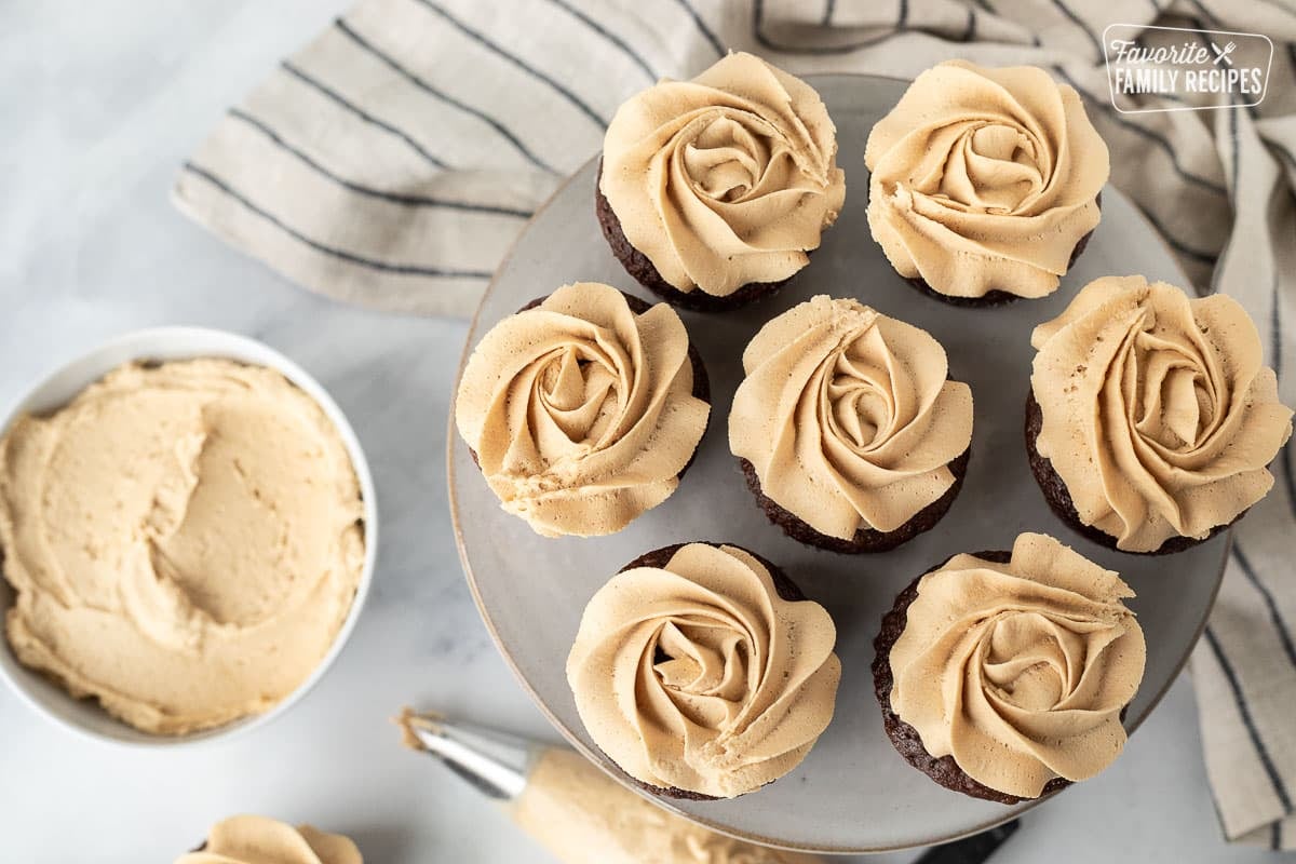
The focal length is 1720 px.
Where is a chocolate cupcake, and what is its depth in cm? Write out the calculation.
Position in the image: (1009, 671)
Edge pixels: (889, 736), (1133, 593)
Size in pixels = sqrt((1133 - 889)**2 + (736 - 593)**2) = 283 px
Physical size ~ 6.9 cm
Depth = focal length * physical size / size in pixels = 1720 * 6.9 / 283 = 41.9 cm
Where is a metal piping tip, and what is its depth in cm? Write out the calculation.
Position in the image: (472, 752)
Edge pixels: (394, 718), (527, 774)
Size in pixels = sqrt((527 - 394)**2 + (774 - 718)**2) = 144 px
Physical size ~ 4.4 cm
Depth = focal length * physical size / size in pixels = 1720 * 4.4 / 144 = 52.6 cm
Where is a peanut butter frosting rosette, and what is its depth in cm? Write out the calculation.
Position in the image: (704, 673)
Edge pixels: (575, 644), (834, 701)
Size in pixels = sqrt((834 - 575)**2 + (701 - 644)**2) = 265 px
Physical size ~ 6.5 cm
Depth = focal length * physical size / size in pixels = 1720 * 6.5 / 265 = 42.2 cm
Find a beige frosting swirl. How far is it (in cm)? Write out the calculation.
Position in the image: (1158, 410)
Edge pixels: (1093, 281), (1212, 527)
Size in pixels = sqrt((1212 - 1093)**2 + (527 - 281)**2) = 273 px
Physical size ~ 6.8 cm
Depth = focal length * physical size / size in pixels = 1720 * 6.8 / 273 = 42.8 cm
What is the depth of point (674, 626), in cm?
42.5
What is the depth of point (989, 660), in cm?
42.1
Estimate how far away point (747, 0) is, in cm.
51.8
